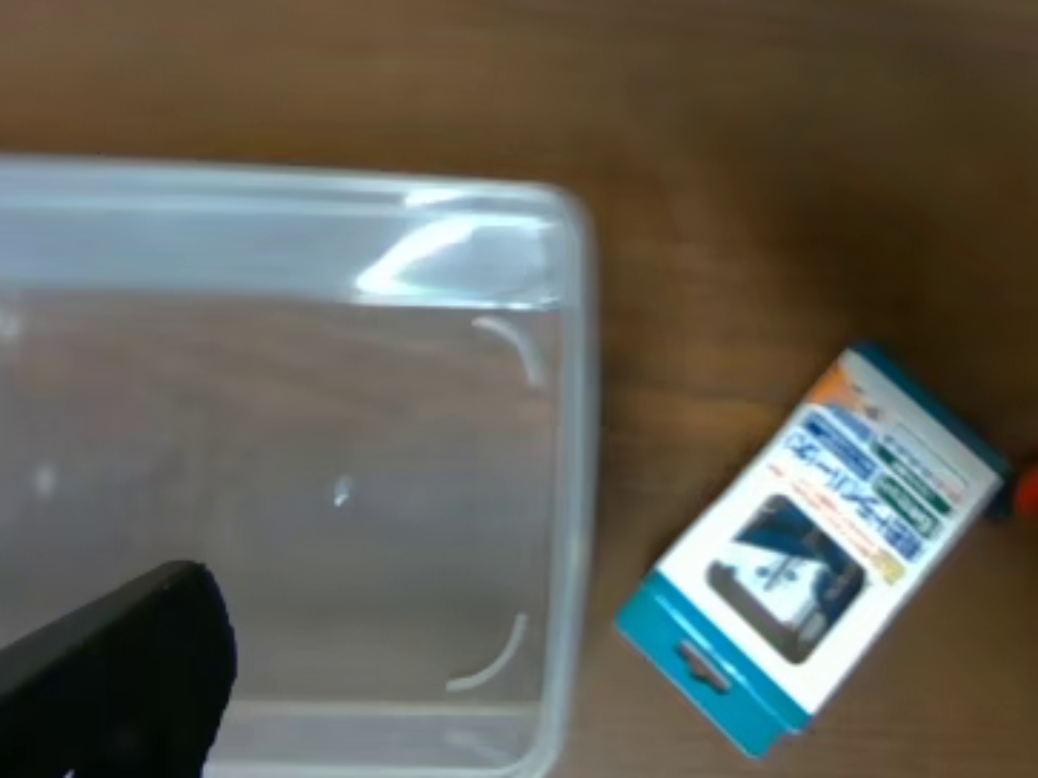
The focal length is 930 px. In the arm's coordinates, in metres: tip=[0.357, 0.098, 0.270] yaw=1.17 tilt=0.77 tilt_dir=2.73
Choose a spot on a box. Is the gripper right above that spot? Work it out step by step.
Box: at (764, 602)
Where the gripper would land: (641, 633)
Offset right in the image ≈ 0.045 m
Offset up in the image ≈ 0.012 m
Image right, in the arm's axes = (cos(yaw), sin(yaw)) = (cos(1.17), sin(1.17)) = (0.390, 0.921)
Image up, in the arm's axes = (-sin(yaw), cos(yaw)) = (-0.921, 0.390)
Move = offset right × image right + offset up × image up = 0.045 × (0.390, 0.921) + 0.012 × (-0.921, 0.390) = (0.006, 0.046) m
Target = tip + move = (0.357, 0.098) + (0.006, 0.046) = (0.363, 0.144) m
Distance to move = √(0.006² + 0.046²) = 0.046 m
Lined up (within 0.02 m)? 0.046 ≥ 0.02, so no
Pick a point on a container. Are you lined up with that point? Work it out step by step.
Container: at (104, 367)
Where the gripper would land: (641, 633)
Offset right in the image ≈ -0.225 m
Offset up in the image ≈ 0.102 m
Image right, in the arm's axes = (cos(yaw), sin(yaw)) = (cos(1.17), sin(1.17)) = (0.390, 0.921)
Image up, in the arm's axes = (-sin(yaw), cos(yaw)) = (-0.921, 0.390)
Move = offset right × image right + offset up × image up = -0.225 × (0.390, 0.921) + 0.102 × (-0.921, 0.390) = (-0.182, -0.167) m
Target = tip + move = (0.357, 0.098) + (-0.182, -0.167) = (0.175, -0.069) m
Distance to move = √((-0.182)² + (-0.167)²) = 0.247 m
Lined up (within 0.02 m)? 0.247 ≥ 0.02, so no
